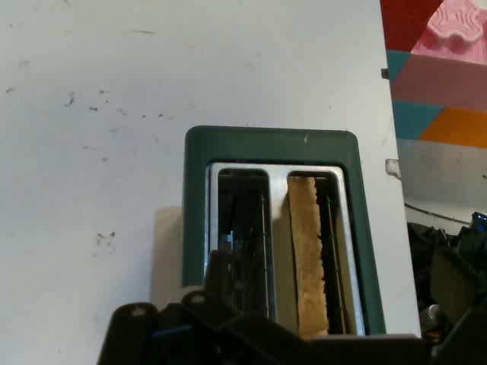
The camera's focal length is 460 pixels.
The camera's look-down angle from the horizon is 64 degrees.
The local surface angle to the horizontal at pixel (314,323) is 62 degrees.
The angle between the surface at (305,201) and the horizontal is 25 degrees.
